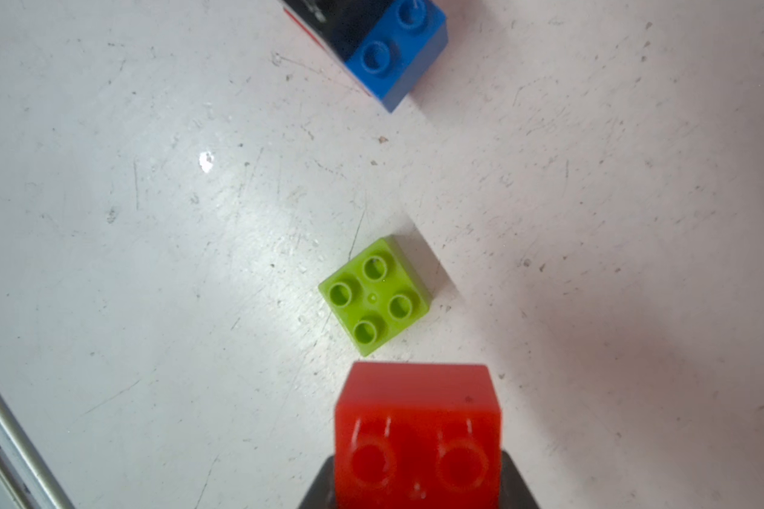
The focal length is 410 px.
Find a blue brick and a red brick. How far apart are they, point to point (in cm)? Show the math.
Blue brick: pixel (400, 45), depth: about 12.9 cm
Red brick: pixel (417, 447), depth: about 8.0 cm
Offset in the image plane: about 9.6 cm
Depth offset = 12.9 - 8.0 = 4.9 cm
Distance = sqrt(offset in the image plane^2 + depth offset^2) = sqrt(9.6^2 + 4.9^2) = 10.8 cm
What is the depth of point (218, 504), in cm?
19.1
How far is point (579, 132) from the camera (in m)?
0.162
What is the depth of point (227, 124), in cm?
17.8
